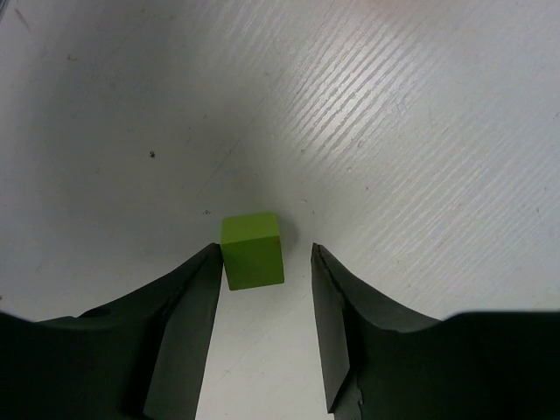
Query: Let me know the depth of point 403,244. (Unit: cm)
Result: 17.6
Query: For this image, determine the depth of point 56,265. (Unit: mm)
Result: 163
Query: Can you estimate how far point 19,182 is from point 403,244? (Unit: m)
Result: 0.180
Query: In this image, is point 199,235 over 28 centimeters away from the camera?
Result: No
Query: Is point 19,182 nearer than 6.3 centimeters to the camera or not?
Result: No
